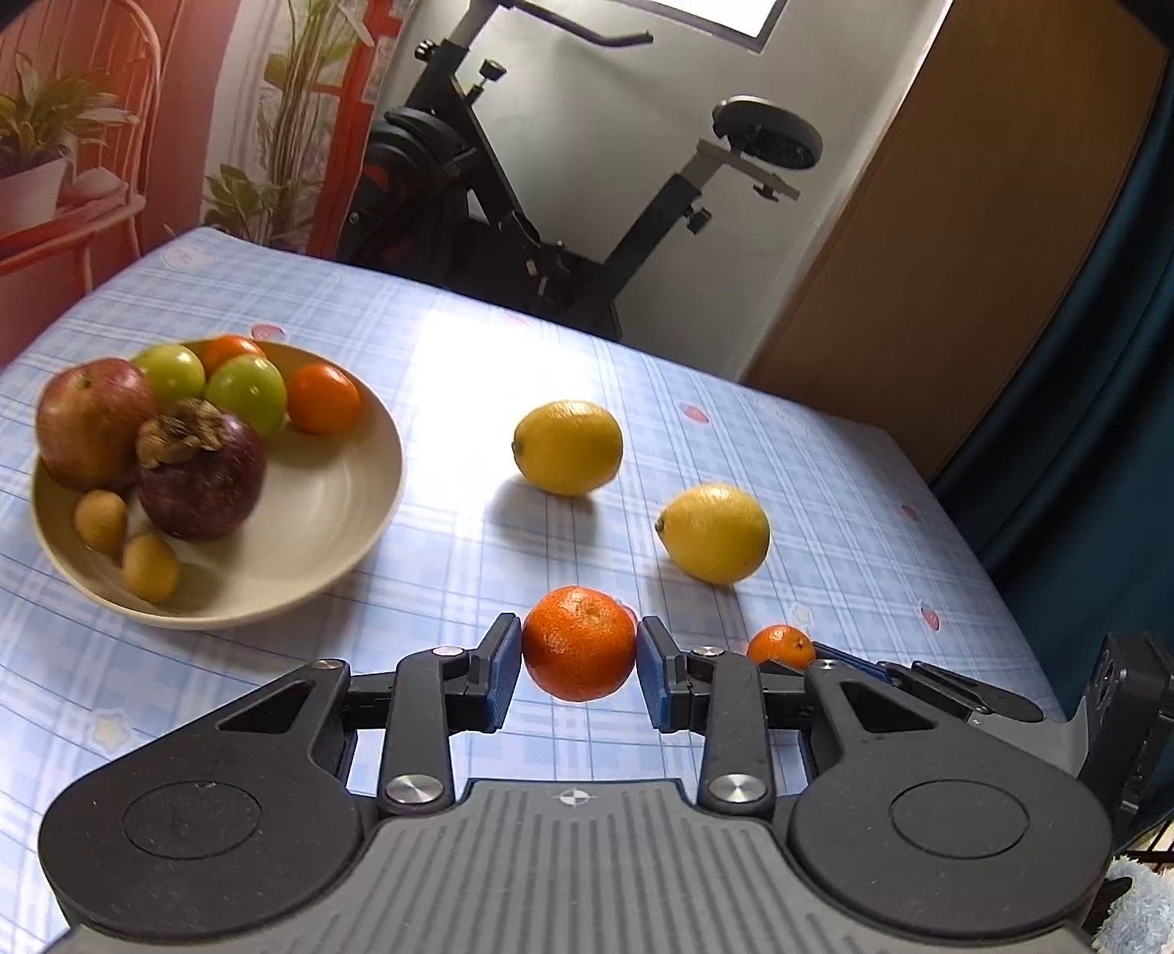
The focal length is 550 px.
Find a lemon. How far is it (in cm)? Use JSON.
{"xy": [569, 445], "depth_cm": 28.7}
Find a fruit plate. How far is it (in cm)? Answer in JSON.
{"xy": [328, 501], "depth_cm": 24.7}
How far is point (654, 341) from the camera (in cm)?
131.6
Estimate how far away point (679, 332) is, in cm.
128.3
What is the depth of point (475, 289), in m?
1.120
